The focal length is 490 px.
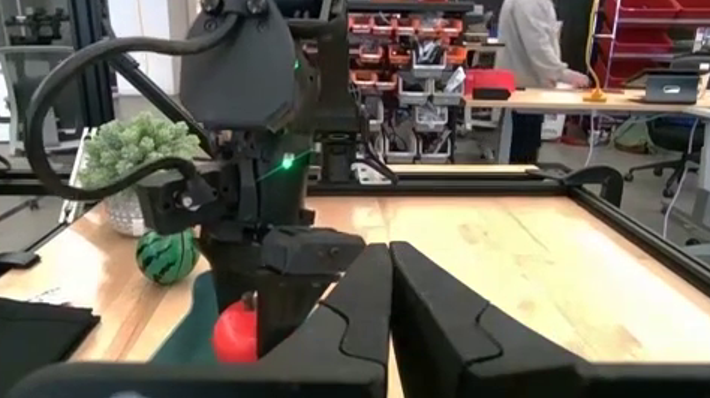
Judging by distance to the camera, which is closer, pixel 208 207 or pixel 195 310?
pixel 208 207

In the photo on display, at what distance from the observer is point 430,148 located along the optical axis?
2.46 m

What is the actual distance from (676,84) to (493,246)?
2317 millimetres

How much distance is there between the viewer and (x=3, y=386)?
332 mm

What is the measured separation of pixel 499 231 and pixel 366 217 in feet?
0.60

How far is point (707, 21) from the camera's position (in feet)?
12.02

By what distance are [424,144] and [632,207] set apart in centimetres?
153.1

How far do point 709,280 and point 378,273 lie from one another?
0.56 m

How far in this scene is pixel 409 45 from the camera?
2322mm

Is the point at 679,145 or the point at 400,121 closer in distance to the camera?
the point at 400,121

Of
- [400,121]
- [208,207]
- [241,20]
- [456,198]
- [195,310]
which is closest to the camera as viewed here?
[241,20]

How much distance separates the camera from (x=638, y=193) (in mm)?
3280

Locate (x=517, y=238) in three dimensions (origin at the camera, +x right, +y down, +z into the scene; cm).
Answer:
(20.8, 5.0, 62.9)

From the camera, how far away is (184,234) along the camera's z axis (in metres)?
0.49

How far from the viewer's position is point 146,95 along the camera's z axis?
0.71m

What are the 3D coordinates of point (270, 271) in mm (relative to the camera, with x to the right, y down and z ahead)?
(-52, 44, 297)

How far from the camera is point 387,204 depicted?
2.450 feet

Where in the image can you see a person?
(539, 11)
